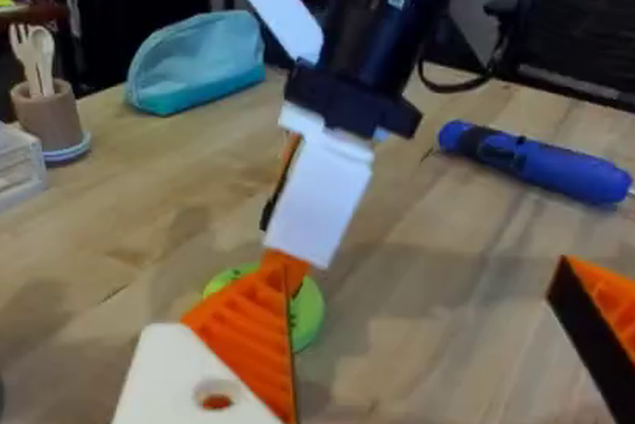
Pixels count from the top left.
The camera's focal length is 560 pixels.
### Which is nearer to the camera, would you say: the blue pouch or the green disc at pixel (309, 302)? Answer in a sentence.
In the depth comparison of the blue pouch and the green disc at pixel (309, 302), the closer one is the green disc.

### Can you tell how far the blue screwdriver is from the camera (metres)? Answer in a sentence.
The blue screwdriver sits 0.583 metres from the camera.

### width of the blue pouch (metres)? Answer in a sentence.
Edge to edge, the blue pouch spans 0.099 metres.

